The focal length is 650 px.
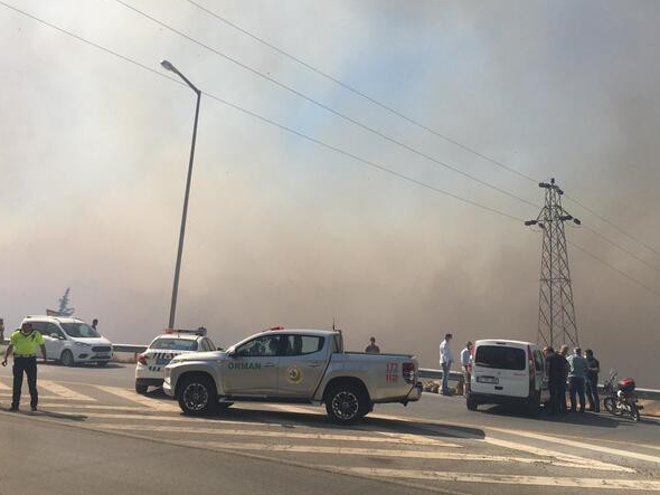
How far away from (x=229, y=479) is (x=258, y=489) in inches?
21.0

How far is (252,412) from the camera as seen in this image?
1314 cm

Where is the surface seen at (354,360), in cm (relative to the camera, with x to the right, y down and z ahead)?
(44, 204, 1182)

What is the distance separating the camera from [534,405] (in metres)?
15.4

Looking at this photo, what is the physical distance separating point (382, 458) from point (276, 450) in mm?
1484

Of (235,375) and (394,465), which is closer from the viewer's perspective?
(394,465)

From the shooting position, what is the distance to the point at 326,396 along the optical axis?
11861mm

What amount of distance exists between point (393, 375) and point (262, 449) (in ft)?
10.7

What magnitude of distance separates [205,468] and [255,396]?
170 inches

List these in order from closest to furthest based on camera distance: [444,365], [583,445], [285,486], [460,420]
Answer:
[285,486] < [583,445] < [460,420] < [444,365]

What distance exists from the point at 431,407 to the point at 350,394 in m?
4.89

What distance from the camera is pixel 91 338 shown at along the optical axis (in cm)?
2676

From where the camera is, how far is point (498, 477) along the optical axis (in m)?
7.98

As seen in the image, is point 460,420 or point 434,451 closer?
point 434,451

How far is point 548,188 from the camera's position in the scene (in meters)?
39.0

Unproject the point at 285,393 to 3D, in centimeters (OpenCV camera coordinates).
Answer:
(-81, 269, 1203)

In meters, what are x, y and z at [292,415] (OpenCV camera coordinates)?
(-0.74, 3.34, 13.07)

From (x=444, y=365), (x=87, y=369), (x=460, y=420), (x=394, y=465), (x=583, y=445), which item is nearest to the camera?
(x=394, y=465)

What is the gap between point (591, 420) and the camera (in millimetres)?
15382

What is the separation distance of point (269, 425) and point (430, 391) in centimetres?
1040

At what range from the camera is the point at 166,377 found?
12906mm

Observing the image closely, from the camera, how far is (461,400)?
1847cm

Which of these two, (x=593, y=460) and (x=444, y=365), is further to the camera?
(x=444, y=365)
